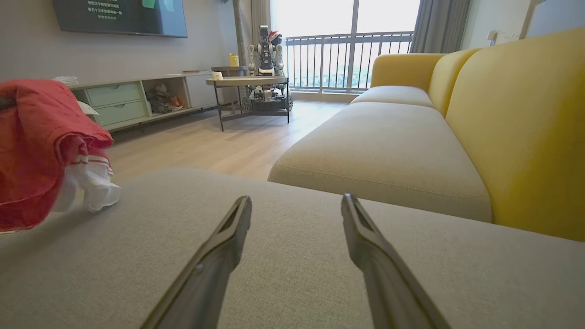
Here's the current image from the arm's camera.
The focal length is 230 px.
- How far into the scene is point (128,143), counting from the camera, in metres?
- The depth is 1.968 m.
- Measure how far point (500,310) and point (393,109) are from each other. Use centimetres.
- 118.1 cm or so.
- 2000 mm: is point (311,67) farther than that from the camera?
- Yes.
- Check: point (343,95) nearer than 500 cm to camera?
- Yes.
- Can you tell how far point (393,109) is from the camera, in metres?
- Approximately 1.208 m.
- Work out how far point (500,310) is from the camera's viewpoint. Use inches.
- The camera is 8.0 in from point (500,310).
